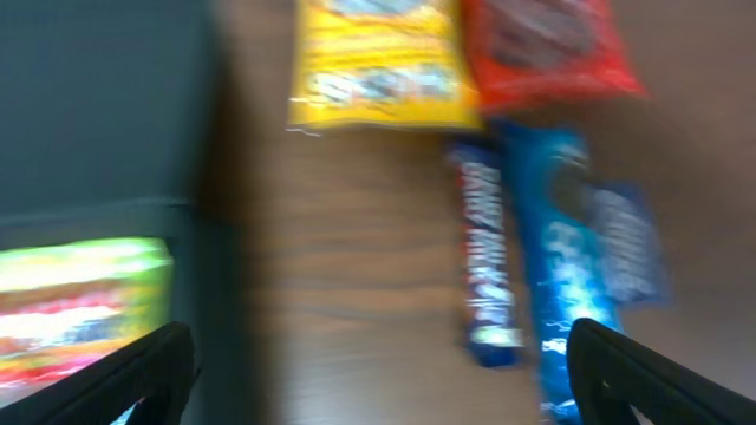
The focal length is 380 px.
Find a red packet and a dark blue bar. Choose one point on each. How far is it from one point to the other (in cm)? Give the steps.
Red packet: at (543, 47), depth ≈ 25.3 cm
Dark blue bar: at (484, 260), depth ≈ 23.9 cm
Difference in the image plane ≈ 14.6 cm
Depth difference = 25.3 - 23.9 = 1.4 cm
Straight-line distance = sqrt(difference in the image plane^2 + depth difference^2) = sqrt(14.6^2 + 1.4^2) = 14.7 cm
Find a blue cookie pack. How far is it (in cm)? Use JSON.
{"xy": [580, 260], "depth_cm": 22.4}
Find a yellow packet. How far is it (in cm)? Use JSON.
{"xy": [384, 59], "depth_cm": 25.7}
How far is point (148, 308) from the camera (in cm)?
22.9
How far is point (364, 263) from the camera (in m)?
0.25
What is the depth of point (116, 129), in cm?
20.5
